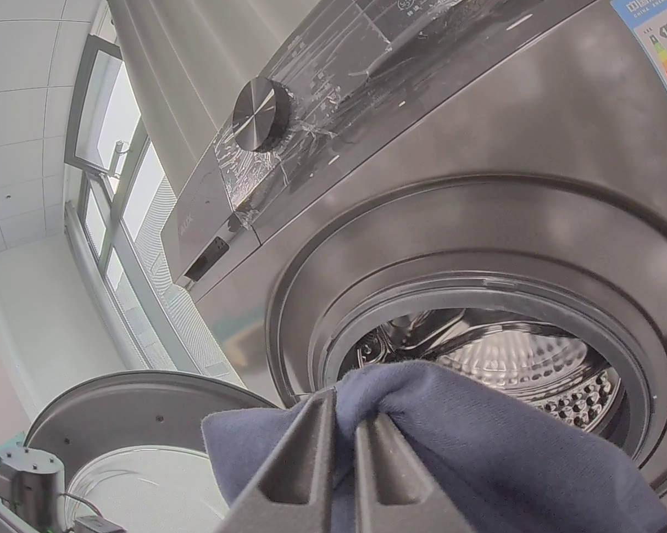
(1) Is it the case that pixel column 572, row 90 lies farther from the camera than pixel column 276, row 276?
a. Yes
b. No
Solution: b.
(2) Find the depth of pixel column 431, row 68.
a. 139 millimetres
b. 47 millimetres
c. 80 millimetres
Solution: a.
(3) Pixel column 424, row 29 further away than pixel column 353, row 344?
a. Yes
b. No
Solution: b.
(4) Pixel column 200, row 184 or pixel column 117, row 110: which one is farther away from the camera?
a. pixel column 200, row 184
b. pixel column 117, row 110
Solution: b.
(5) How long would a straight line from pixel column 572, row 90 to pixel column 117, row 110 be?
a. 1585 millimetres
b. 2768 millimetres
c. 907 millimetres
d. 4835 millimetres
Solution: b.
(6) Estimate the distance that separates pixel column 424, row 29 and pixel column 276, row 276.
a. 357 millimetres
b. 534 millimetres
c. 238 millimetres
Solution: c.
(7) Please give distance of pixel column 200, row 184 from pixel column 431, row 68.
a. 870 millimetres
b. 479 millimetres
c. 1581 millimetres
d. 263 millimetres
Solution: d.
